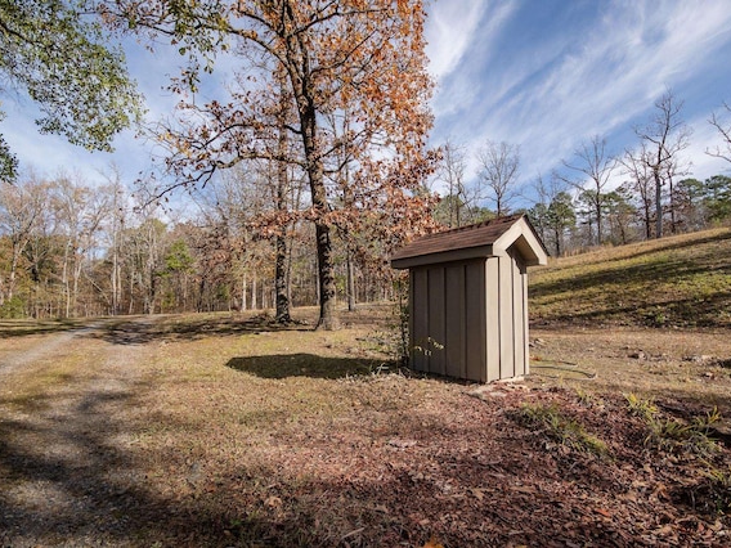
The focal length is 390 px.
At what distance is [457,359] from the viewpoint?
4966 millimetres

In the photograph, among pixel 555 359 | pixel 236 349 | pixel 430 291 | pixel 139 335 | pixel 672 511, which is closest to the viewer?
pixel 672 511

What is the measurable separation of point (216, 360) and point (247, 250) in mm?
4994

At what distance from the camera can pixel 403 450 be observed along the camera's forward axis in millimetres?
3099

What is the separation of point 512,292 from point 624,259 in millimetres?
17953

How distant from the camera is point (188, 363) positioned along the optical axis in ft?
23.7

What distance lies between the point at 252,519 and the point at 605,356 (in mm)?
6599

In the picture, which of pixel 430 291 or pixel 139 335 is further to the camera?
pixel 139 335

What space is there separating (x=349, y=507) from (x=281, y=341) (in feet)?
23.5

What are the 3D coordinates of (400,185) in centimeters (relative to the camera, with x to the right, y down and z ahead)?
(91, -224, 997)

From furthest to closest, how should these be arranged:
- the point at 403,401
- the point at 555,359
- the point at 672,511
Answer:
the point at 555,359 → the point at 403,401 → the point at 672,511

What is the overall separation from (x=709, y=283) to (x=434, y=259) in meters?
11.8

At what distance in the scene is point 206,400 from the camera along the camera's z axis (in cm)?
480

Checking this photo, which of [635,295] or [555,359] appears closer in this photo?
[555,359]

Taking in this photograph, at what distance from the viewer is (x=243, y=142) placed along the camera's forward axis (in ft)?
32.9

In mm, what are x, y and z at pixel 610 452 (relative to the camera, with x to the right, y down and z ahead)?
(1855, 1347, 2909)

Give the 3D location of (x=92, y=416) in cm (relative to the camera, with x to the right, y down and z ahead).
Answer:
(-298, 155, 438)

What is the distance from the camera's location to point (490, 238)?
4.61 metres

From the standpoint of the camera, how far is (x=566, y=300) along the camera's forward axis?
14401 mm

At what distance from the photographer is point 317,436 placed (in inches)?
138

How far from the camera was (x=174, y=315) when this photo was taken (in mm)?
21481

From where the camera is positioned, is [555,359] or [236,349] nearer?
[555,359]

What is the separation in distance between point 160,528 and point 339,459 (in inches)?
48.0
